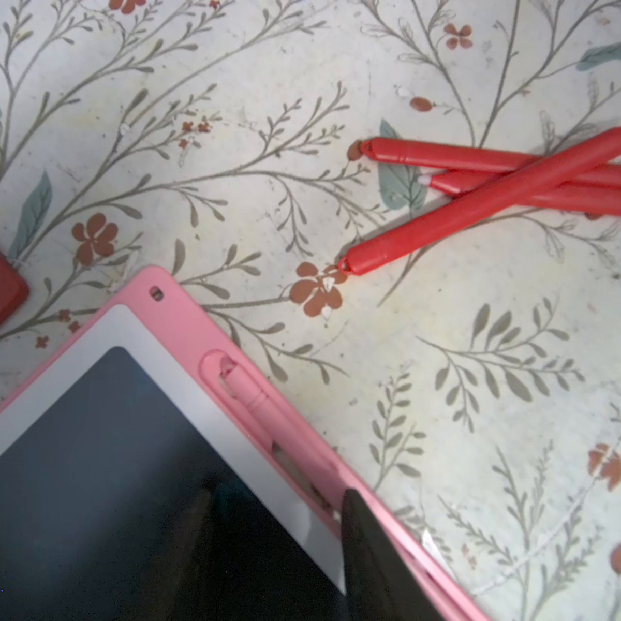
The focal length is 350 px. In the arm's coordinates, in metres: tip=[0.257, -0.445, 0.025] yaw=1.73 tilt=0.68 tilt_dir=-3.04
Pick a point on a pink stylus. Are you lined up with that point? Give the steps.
Pink stylus: at (250, 398)
Spot straight below the gripper: (272, 501)
Offset right in the picture ≈ -0.006 m
Offset up in the picture ≈ 0.026 m
Picture right, in the arm's axes = (cos(yaw), sin(yaw)) = (cos(1.73), sin(1.73)) = (-0.159, 0.987)
Picture up, in the arm's axes = (-sin(yaw), cos(yaw)) = (-0.987, -0.159)
Move = offset right × picture right + offset up × picture up = -0.006 × (-0.159, 0.987) + 0.026 × (-0.987, -0.159) = (-0.025, -0.010) m
Goal = tip + move = (0.257, -0.445) + (-0.025, -0.010) = (0.232, -0.455) m
Distance to move = √((-0.025)² + (-0.010)²) = 0.027 m
Lined up (within 0.02 m)? 0.027 ≥ 0.02, so no
